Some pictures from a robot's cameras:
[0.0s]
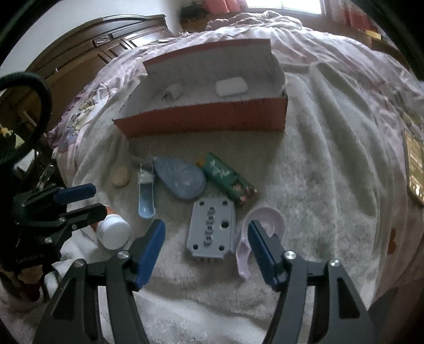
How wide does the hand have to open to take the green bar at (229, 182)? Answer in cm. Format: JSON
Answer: {"value_cm": 2.6}
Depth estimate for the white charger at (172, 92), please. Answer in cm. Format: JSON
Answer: {"value_cm": 28.0}
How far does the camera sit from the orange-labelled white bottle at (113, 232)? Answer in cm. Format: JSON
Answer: {"value_cm": 15.5}
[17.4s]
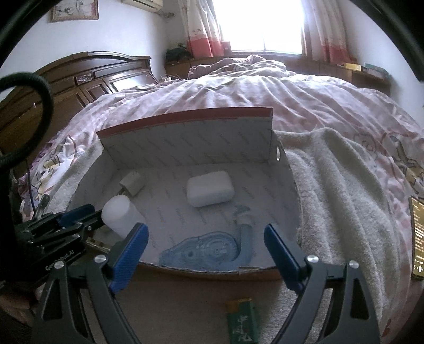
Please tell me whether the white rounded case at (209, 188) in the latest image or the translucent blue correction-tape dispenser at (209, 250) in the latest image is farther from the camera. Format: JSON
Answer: {"value": "white rounded case"}
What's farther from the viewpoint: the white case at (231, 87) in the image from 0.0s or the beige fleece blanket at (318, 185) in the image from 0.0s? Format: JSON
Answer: {"value": "white case"}
